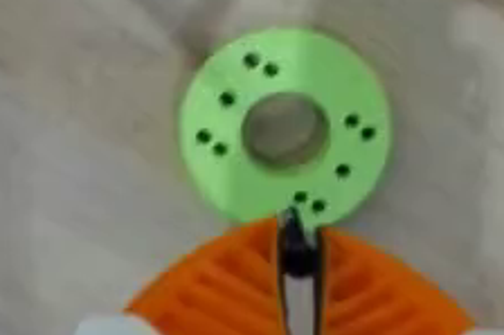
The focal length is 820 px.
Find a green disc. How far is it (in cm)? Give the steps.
Location: (280, 61)
Endpoints: (181, 125), (390, 125)
Size in the image = 390 - 181 = 209 px
Real size ≈ 8.7 cm
Distance = focal length * real size / size in the image = 820 * 8.7 / 209 = 34.1 cm
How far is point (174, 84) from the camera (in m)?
0.35
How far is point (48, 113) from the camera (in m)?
0.36
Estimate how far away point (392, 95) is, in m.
0.36
